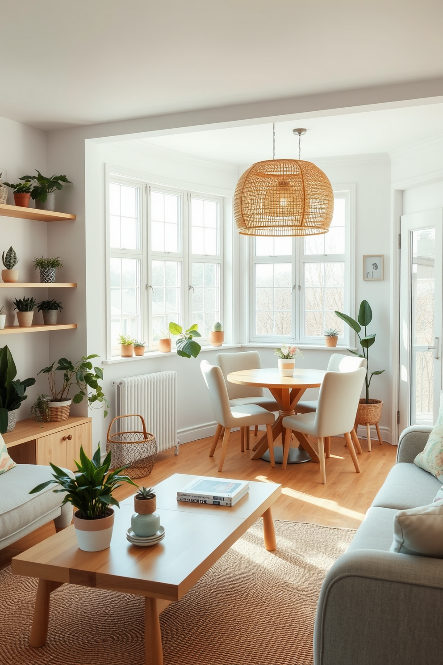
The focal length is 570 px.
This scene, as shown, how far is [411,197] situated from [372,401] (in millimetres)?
1932

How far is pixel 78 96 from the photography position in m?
3.56

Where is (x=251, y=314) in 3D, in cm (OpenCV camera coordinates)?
(33, -20, 625)

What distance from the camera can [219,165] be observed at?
5.84 m

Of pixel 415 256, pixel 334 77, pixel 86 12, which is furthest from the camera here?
pixel 415 256

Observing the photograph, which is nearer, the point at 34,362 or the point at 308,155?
the point at 34,362

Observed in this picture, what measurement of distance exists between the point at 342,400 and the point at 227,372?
1.39 meters

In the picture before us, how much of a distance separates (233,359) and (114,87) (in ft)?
9.14

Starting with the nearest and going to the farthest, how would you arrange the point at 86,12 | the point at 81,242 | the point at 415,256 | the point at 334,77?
the point at 86,12 < the point at 334,77 < the point at 81,242 < the point at 415,256

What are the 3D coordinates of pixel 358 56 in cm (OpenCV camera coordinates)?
(70, -141, 294)

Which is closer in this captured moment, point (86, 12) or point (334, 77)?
point (86, 12)

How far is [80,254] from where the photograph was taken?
428 centimetres

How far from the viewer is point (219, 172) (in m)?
5.89

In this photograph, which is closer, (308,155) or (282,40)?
(282,40)

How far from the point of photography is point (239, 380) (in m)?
4.73

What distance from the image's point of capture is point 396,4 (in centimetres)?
242

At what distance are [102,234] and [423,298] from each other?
281 cm

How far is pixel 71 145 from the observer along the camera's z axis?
13.9 feet

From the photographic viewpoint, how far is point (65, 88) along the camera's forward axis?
3430mm

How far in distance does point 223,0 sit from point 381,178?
3547 mm

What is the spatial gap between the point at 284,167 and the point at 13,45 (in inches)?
73.2

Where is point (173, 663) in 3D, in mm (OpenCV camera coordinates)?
(-183, 1249, 2168)

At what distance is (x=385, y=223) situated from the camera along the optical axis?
18.3 ft
